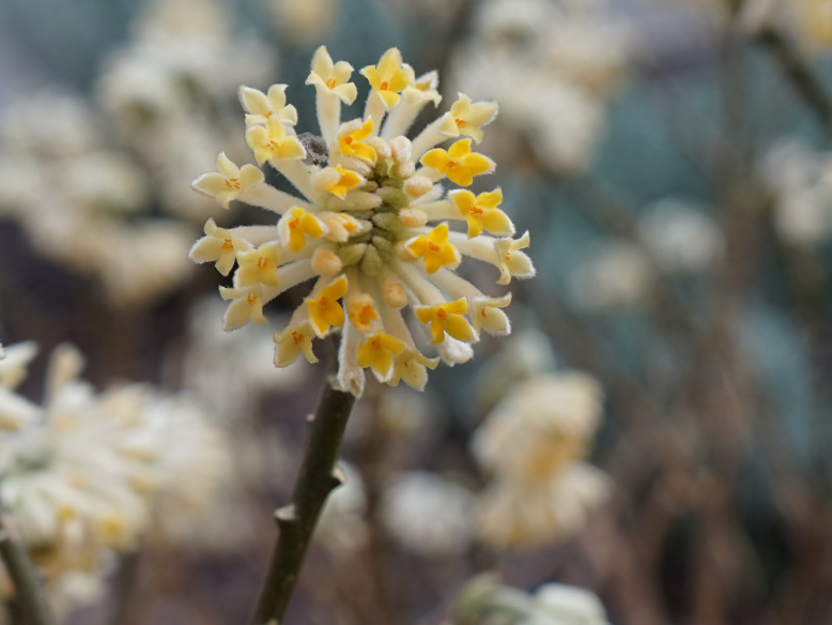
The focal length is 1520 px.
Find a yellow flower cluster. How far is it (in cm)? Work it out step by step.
Pixel: (368, 225)
Edges: (286, 85), (438, 364)
Apparent span = √((438 - 286)² + (364 - 85)²) = 318 px
True span ≈ 3.9 cm
Distance from the camera = focal length × true span / apparent span = 1520 × 3.9 / 318 = 18.6 cm
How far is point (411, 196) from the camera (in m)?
0.18
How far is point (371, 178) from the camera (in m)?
0.18
